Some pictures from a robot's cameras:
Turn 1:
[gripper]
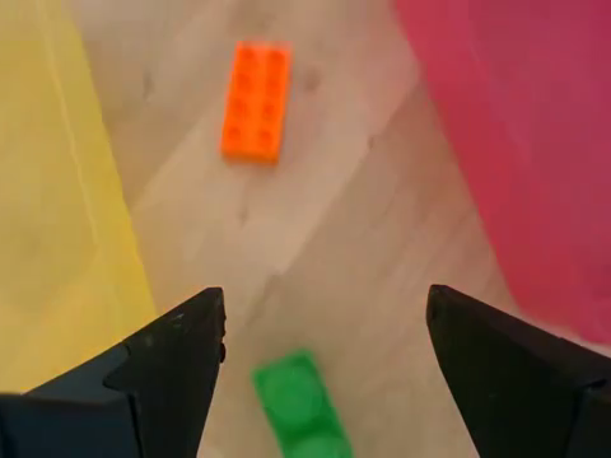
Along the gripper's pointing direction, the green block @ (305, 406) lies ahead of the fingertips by 4.5 cm.
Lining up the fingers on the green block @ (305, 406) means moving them 0.3 cm to the left and 7.6 cm down.
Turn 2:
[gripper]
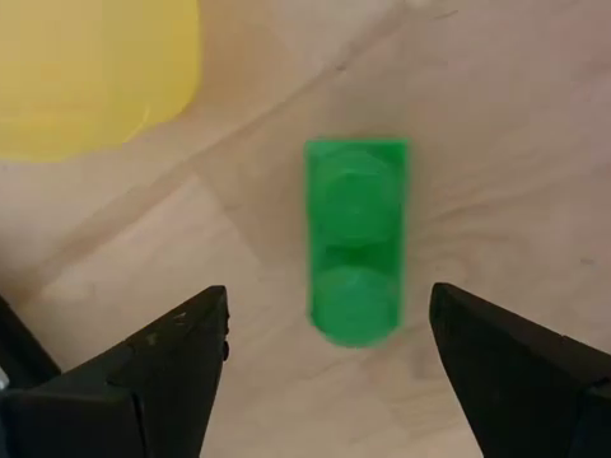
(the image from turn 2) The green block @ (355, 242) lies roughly 1.9 cm from the fingertips.
